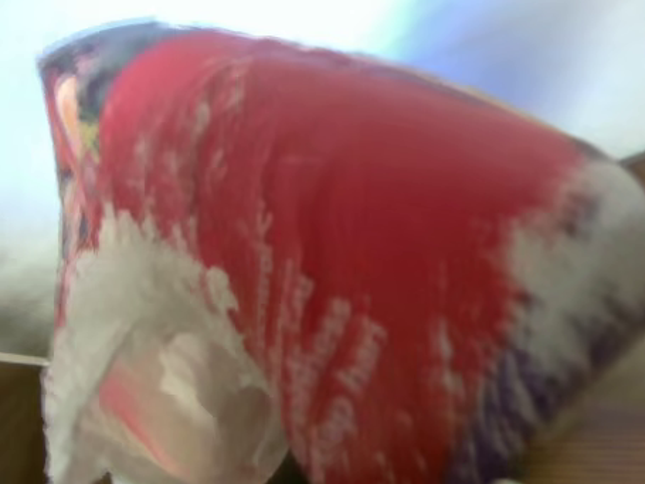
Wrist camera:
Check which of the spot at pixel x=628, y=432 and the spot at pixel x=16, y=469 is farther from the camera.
Probably the spot at pixel x=16, y=469.
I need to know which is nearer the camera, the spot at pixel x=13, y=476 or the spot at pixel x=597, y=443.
Going with the spot at pixel x=597, y=443.
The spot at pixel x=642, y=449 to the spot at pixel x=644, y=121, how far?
My estimate is 13.1 centimetres.
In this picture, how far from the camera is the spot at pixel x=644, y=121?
18.0 centimetres.
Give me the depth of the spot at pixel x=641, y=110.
That's 17.6 centimetres.
